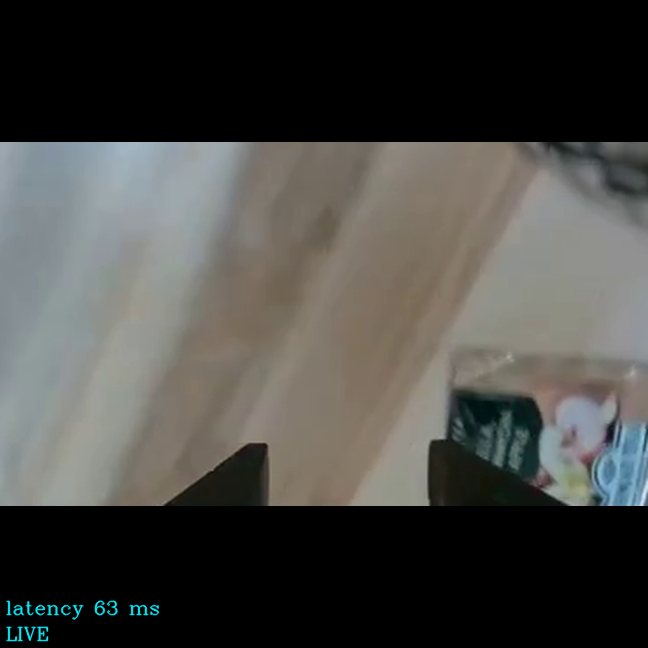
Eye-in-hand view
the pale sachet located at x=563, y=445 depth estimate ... 199mm
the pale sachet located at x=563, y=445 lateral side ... right
